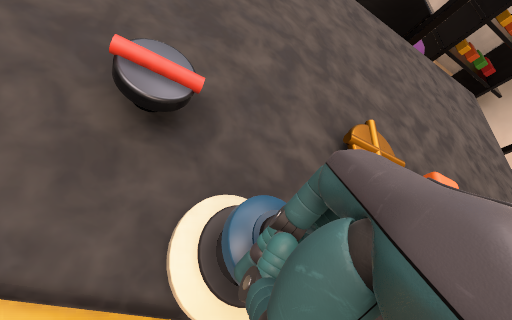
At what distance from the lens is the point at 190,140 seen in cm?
26.5

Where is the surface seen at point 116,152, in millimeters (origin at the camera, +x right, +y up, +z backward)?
(-116, 6, -223)

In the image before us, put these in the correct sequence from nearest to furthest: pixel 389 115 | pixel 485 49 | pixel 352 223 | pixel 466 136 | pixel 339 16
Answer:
pixel 352 223
pixel 389 115
pixel 339 16
pixel 466 136
pixel 485 49

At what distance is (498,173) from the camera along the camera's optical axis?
0.71 meters

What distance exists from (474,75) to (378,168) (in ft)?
12.84

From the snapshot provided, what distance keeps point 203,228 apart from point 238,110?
0.520 ft

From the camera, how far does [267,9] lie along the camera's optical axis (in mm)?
462

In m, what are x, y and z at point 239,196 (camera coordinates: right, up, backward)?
(-0.016, -0.036, -0.266)

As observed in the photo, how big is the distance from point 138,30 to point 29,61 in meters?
0.11

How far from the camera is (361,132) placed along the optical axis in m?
0.39

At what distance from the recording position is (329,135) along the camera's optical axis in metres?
0.39

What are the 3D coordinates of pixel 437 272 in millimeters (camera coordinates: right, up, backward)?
(36, -22, -53)

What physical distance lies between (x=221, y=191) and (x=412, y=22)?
159.3cm

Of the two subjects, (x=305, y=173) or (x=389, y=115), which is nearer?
(x=305, y=173)

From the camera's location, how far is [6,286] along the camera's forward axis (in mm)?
159

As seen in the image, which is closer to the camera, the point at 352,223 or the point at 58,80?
the point at 352,223

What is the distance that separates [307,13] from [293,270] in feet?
1.86

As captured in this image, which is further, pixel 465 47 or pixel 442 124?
pixel 465 47

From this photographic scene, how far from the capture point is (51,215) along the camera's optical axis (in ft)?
0.60

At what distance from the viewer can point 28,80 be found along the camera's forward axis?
0.698 ft

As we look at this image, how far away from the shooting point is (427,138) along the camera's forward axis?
1.874 ft

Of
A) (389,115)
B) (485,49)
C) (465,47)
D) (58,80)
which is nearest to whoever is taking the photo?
(58,80)

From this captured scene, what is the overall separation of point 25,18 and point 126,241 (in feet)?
0.70
